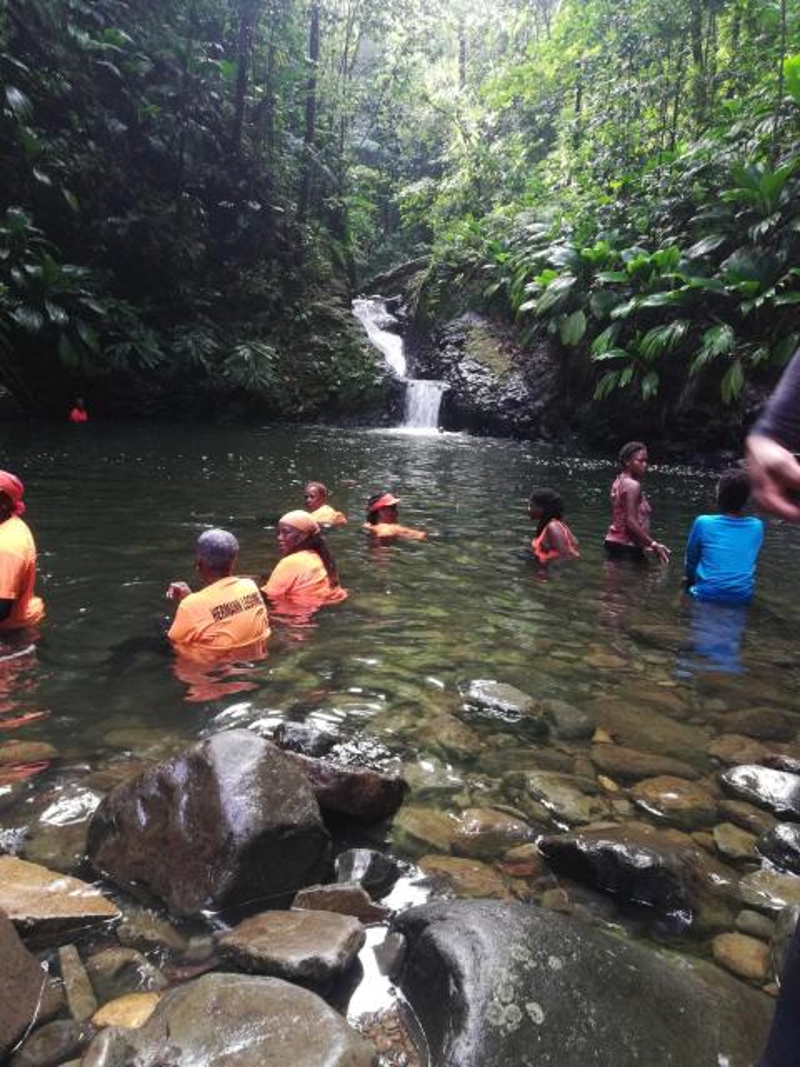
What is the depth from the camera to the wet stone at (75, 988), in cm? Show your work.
Edges: (66, 945), (87, 1021)
Actual span across the view ~ 23.2 cm
Apparent span = sqrt((87 - 66)**2 + (1021 - 945)**2) = 79 px
Focal length ~ 730 px
Distance from the camera = focal length * actual span / apparent span = 730 * 23.2 / 79 = 214.4 cm
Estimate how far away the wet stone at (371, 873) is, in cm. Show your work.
Edges: (336, 856), (395, 882)
Actual span across the view ~ 24.1 cm
Apparent span = sqrt((395 - 336)**2 + (882 - 856)**2) = 64 px
Distance from the camera = focal length * actual span / apparent span = 730 * 24.1 / 64 = 274.9 cm
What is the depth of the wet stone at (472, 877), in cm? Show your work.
Edges: (420, 869), (508, 884)
Actual span across the view ~ 34.1 cm
Apparent span = sqrt((508 - 420)**2 + (884 - 869)**2) = 89 px
Distance from the camera = focal length * actual span / apparent span = 730 * 34.1 / 89 = 279.7 cm
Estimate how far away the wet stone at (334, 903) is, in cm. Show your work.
Edges: (298, 892), (389, 912)
Actual span across the view ~ 32.5 cm
Apparent span = sqrt((389 - 298)**2 + (912 - 892)**2) = 93 px
Distance from the camera = focal length * actual span / apparent span = 730 * 32.5 / 93 = 255.1 cm
